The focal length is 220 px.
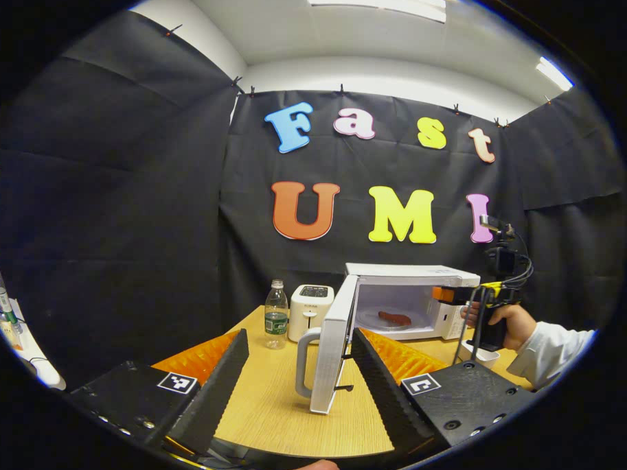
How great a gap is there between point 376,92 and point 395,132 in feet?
1.28

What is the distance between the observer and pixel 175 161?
680 millimetres

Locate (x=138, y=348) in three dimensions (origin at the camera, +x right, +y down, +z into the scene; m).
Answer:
(-0.624, 0.469, 0.490)

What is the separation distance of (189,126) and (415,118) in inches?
46.10

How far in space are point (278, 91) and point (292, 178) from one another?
668 millimetres

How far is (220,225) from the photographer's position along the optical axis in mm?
914

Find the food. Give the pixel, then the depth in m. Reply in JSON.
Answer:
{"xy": [394, 320], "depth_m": 0.601}

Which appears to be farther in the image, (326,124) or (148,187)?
(326,124)

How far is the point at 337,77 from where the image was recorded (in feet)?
3.51

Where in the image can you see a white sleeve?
(552, 351)

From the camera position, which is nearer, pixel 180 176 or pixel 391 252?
pixel 180 176

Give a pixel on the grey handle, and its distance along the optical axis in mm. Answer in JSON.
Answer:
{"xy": [301, 361], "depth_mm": 255}

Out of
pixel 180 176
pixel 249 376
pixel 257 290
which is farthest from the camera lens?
pixel 257 290

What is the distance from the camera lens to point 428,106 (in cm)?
99.6

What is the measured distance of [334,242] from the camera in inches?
37.64

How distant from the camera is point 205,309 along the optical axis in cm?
80.1

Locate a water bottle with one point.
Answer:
[277, 315]

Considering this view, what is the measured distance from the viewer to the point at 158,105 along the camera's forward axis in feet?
1.80

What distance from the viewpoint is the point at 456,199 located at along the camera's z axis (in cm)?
94.7

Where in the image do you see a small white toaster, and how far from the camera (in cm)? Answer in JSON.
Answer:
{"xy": [312, 310], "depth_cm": 53.5}

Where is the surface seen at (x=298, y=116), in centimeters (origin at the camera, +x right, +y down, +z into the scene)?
(-7.4, -71.7, 100.8)

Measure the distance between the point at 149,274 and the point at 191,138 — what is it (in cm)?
63.0
